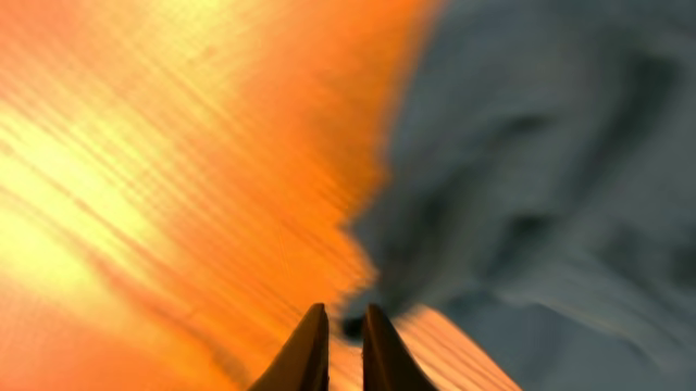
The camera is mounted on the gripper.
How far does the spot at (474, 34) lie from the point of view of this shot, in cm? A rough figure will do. Roughly 17 centimeters from the viewpoint.
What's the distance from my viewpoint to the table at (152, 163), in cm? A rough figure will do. Approximately 17 centimeters.
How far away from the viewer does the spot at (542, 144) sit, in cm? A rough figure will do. Depth: 19 centimeters.
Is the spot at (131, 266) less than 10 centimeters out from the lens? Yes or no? no
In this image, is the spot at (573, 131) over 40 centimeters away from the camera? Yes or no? no
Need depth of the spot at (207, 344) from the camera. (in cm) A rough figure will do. I'd say 20 centimeters.
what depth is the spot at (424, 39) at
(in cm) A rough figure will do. Its depth is about 17 centimeters.
